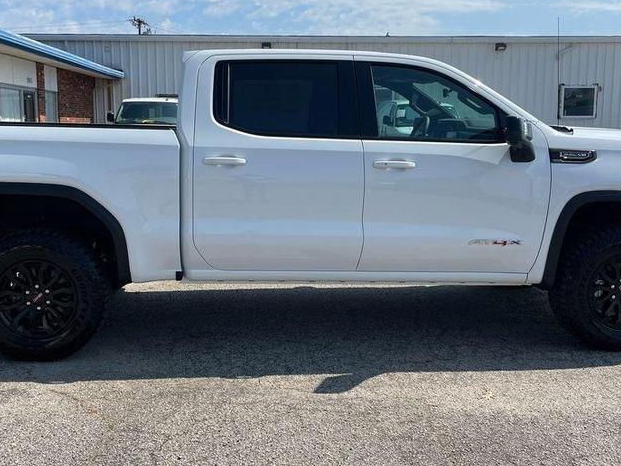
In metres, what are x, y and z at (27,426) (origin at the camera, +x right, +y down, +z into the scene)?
(-1.43, 0.98, 3.40)

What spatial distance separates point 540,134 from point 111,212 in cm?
277

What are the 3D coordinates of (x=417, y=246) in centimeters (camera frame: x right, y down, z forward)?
(68, 8, 434)

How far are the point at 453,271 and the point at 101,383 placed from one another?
2309 millimetres

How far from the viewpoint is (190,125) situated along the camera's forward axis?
4.22 meters

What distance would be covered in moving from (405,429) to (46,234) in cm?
249

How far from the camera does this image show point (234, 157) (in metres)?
4.15

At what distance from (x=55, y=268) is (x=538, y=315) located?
12.3 feet

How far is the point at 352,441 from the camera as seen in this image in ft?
10.8

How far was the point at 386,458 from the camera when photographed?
3.15 meters

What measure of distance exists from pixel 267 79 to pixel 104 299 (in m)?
1.77

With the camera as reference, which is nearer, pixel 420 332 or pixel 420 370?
pixel 420 370

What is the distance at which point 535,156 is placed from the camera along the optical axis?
14.1 ft

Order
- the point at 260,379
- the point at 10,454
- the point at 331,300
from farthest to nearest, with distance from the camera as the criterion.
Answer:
the point at 331,300
the point at 260,379
the point at 10,454

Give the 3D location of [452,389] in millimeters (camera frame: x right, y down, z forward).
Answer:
(822, 906, 3970)

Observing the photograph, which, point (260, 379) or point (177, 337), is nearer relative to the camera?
point (260, 379)

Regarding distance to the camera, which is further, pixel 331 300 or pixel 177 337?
pixel 331 300

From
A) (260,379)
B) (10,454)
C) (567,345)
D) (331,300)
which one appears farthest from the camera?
(331,300)

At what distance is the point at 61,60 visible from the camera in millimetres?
16146

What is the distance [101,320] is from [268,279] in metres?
1.11

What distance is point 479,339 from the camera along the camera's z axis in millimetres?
4919

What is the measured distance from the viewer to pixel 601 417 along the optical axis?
362 cm

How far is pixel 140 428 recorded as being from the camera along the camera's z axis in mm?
3399
